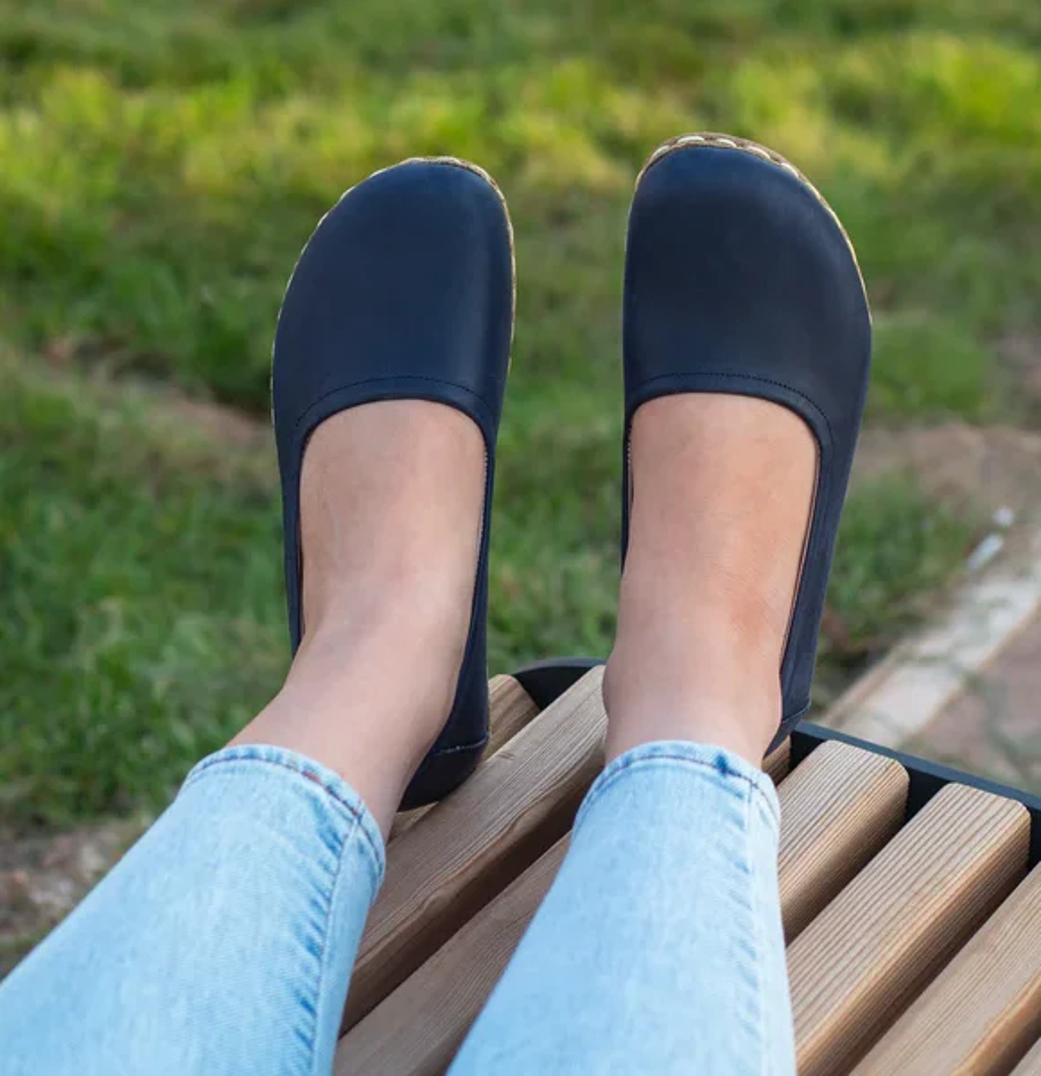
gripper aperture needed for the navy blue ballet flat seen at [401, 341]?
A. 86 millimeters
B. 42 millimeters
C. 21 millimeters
A
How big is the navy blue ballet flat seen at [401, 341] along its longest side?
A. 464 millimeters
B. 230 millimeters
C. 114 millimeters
B
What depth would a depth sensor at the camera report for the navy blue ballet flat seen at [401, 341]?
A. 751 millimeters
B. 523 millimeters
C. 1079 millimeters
A
